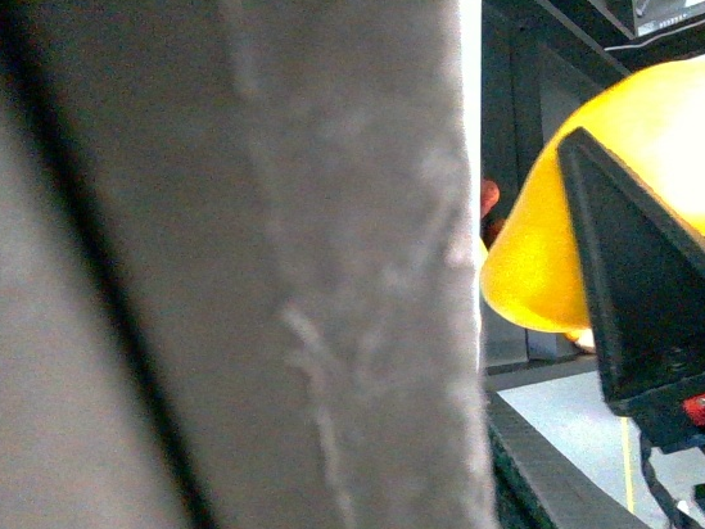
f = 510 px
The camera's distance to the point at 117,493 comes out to 6.3 centimetres.
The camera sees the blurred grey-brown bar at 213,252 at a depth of 5.9 centimetres.
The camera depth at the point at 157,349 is 6.3 centimetres.
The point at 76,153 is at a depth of 5.7 centimetres.
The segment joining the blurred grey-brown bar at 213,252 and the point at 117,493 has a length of 3.2 centimetres.
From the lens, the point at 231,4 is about 5.2 centimetres away.
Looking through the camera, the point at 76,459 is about 5.8 centimetres away.
